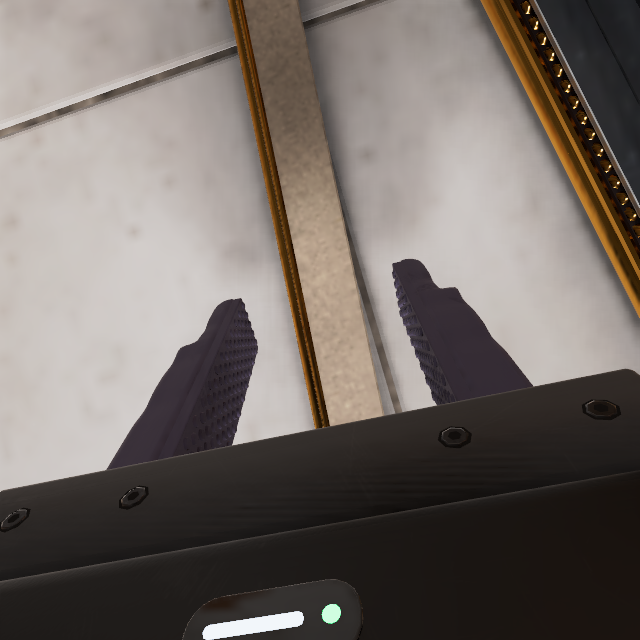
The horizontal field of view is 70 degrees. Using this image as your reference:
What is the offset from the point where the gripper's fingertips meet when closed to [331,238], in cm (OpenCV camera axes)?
(0.4, -3.1, 1.7)

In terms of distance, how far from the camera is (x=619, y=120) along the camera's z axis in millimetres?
171

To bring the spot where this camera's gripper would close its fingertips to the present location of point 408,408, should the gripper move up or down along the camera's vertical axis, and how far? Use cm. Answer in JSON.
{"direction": "down", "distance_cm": 4.7}

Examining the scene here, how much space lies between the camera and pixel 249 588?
52mm

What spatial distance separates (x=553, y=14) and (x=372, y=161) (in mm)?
87

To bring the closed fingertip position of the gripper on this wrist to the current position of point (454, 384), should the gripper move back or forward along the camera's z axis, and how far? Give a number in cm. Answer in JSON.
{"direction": "back", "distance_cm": 8.8}

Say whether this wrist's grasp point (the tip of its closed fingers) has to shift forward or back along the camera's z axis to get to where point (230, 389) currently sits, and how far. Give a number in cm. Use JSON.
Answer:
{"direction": "back", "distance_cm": 4.2}

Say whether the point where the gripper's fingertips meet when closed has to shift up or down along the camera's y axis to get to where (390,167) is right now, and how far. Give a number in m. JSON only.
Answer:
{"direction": "up", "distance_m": 0.066}

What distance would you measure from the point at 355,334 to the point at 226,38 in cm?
15.7

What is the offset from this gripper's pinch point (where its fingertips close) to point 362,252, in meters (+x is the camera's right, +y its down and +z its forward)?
(0.019, -0.027, 0.030)

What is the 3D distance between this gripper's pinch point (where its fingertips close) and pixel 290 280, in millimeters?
28

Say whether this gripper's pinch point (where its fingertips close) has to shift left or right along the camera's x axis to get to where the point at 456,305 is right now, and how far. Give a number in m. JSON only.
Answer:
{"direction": "right", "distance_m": 0.038}

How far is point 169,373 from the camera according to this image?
0.440 feet

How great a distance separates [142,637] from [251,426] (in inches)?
6.78

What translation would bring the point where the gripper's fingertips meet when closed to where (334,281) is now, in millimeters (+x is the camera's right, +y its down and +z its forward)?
(5, -12, 17)

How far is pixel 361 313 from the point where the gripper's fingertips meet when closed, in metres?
0.023

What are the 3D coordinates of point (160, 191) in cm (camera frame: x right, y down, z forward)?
(-7.9, -6.3, 22.5)

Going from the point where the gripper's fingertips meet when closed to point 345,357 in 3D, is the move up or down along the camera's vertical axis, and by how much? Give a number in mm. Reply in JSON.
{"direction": "down", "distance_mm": 22}

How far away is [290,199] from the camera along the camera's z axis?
205mm

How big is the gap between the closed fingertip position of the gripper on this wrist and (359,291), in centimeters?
3.7
